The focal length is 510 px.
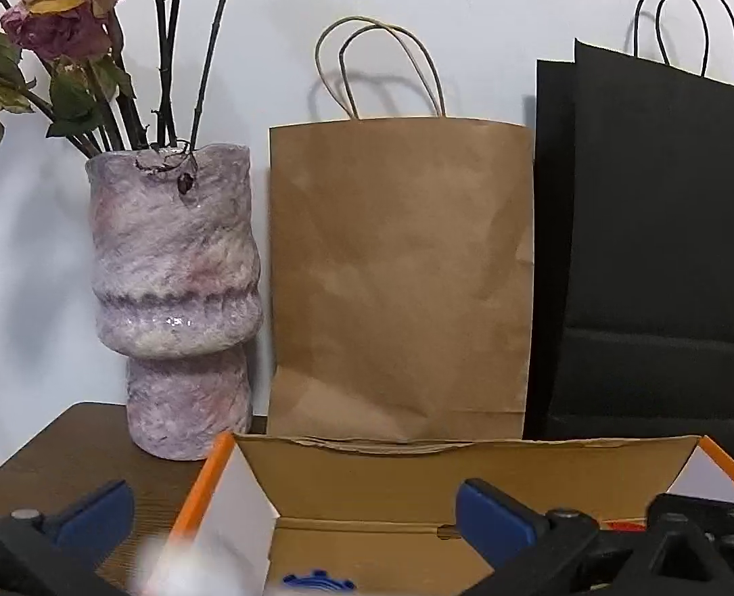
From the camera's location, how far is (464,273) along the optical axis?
1.178 feet

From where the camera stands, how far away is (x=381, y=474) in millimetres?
289

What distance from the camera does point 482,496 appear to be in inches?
4.76

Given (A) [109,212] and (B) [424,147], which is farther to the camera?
(B) [424,147]

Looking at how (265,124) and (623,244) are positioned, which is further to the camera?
(265,124)

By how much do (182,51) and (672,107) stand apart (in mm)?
398

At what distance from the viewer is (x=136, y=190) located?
0.30 metres

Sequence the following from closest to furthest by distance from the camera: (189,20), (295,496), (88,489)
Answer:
1. (295,496)
2. (88,489)
3. (189,20)

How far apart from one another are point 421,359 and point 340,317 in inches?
2.69

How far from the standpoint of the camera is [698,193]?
302 millimetres

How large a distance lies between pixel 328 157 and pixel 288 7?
0.498 feet

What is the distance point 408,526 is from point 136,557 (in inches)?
6.79

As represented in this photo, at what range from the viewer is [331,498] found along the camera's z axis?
0.29m

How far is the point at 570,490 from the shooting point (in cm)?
29.5

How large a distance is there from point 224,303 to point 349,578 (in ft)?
0.66

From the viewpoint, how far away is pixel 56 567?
0.06m

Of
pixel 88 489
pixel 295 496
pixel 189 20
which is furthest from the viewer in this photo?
pixel 189 20

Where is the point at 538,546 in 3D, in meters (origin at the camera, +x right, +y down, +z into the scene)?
(0.033, 0.044, 0.082)

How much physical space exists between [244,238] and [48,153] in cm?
25.9

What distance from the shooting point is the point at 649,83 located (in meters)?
0.29

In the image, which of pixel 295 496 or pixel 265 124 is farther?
pixel 265 124

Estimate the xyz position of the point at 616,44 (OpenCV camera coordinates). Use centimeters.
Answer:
(23.1, -23.2, 37.5)

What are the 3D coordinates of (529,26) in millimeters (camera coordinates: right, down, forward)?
(147, -237, 379)
